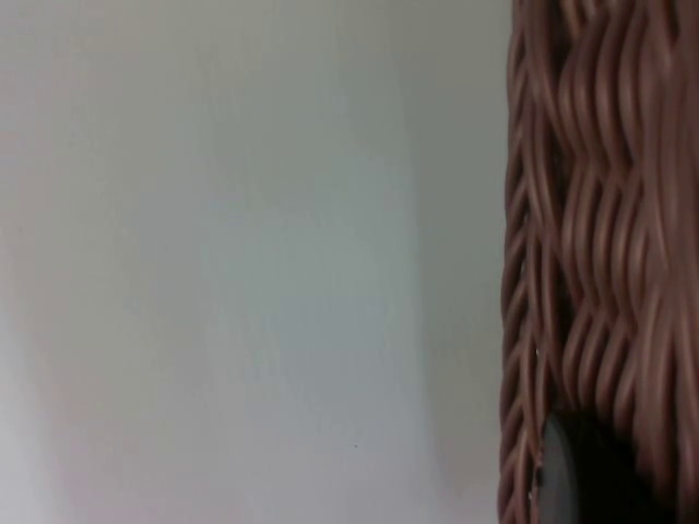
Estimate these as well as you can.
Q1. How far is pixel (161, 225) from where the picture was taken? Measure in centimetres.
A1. The depth of pixel (161, 225) is 22.6 cm.

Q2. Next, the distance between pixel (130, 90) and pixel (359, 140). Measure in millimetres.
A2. The distance from pixel (130, 90) to pixel (359, 140) is 81 mm.

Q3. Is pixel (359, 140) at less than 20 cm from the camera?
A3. no

